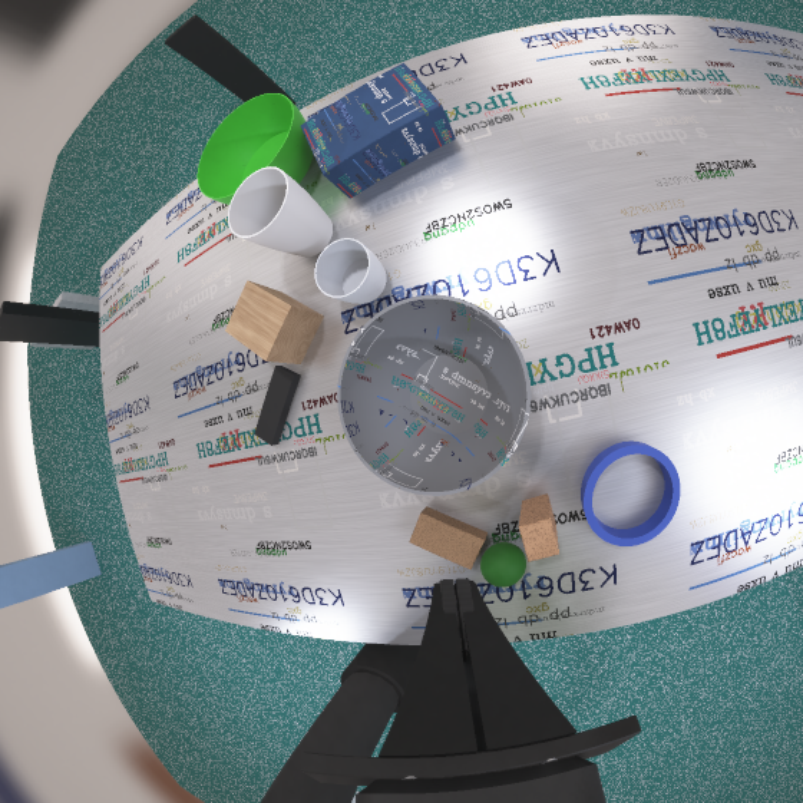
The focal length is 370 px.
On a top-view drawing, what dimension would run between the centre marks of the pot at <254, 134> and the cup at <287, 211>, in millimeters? 140 millimeters.
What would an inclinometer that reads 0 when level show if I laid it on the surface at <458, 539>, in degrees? 1°.
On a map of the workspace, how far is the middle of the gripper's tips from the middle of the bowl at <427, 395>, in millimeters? 85 millimeters.
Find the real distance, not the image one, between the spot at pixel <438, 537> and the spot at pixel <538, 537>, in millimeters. 107 millimeters.
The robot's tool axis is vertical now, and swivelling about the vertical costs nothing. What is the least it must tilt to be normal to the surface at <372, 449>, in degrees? 75°.
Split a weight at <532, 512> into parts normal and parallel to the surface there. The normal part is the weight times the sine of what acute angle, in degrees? 0°.
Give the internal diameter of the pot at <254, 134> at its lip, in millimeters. 154 millimeters.
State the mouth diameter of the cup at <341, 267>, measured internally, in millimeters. 56 millimeters.
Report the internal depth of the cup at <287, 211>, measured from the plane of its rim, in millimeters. 97 millimeters.
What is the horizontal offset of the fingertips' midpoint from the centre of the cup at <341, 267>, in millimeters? 232 millimeters.
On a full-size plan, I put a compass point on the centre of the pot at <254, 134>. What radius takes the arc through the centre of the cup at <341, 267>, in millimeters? 234 millimeters.
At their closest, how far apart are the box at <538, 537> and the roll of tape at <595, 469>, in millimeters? 28 millimeters.
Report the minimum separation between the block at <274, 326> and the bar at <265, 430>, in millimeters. 11 millimeters.
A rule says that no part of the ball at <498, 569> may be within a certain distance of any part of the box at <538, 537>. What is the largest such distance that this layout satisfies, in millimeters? 14 millimeters.
